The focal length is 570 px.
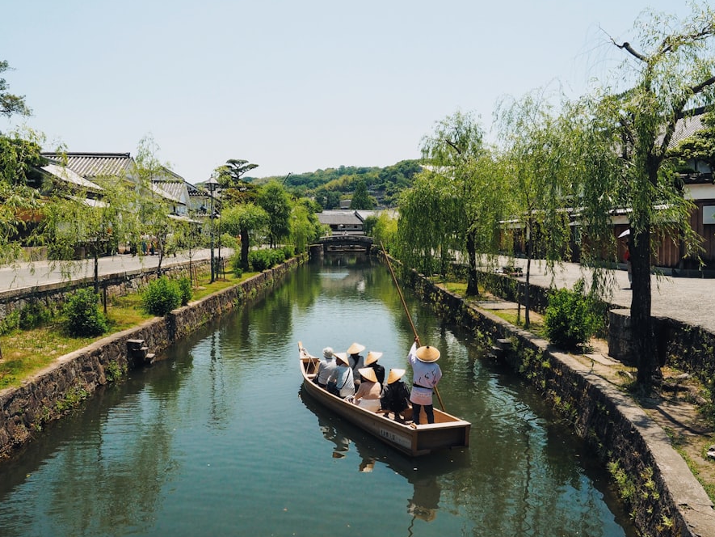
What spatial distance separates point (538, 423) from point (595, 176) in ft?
17.2

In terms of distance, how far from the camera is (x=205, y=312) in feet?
78.3

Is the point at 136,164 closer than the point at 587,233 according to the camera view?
No

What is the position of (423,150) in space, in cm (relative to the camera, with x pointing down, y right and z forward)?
(-543, 306, 2627)

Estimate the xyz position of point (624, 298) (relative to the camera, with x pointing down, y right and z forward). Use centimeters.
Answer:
(87, 770, 1654)

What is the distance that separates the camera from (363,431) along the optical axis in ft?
37.3

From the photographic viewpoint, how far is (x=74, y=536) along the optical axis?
7740 mm

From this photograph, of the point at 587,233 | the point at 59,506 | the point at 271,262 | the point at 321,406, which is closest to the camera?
the point at 59,506

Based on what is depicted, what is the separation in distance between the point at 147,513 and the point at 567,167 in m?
9.30

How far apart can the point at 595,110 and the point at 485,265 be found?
636 inches

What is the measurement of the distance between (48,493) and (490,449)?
7.54m

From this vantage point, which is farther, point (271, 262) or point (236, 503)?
point (271, 262)

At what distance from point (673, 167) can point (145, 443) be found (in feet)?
38.6

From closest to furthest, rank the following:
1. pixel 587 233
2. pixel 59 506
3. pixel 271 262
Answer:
pixel 59 506 → pixel 587 233 → pixel 271 262

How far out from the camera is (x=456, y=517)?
8.38 meters

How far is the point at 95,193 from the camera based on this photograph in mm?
20642

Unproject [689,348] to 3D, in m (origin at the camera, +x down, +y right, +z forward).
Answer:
(1.52, 6.27, 10.85)

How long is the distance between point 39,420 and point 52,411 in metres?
0.50

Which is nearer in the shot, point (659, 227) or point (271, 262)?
point (659, 227)

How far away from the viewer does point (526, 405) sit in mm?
13066

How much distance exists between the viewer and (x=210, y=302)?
24.8 m

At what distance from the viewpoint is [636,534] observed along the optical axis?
24.8 feet

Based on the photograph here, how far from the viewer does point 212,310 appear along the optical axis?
24.8 metres
